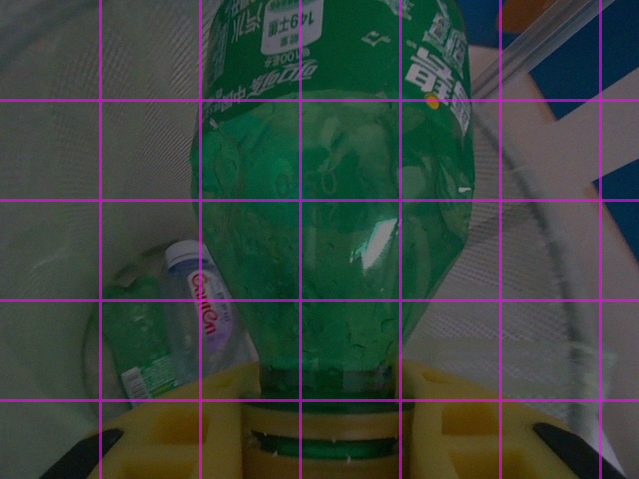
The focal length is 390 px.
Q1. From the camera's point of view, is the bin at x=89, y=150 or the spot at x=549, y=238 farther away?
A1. the spot at x=549, y=238

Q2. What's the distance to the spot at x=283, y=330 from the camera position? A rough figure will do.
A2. 68 mm

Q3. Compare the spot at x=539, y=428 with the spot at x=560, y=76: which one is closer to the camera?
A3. the spot at x=539, y=428

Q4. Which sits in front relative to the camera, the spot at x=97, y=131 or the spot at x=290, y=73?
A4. the spot at x=290, y=73

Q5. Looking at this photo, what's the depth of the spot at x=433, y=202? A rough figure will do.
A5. 71 mm

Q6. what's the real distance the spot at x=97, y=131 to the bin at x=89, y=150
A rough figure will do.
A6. 9 mm

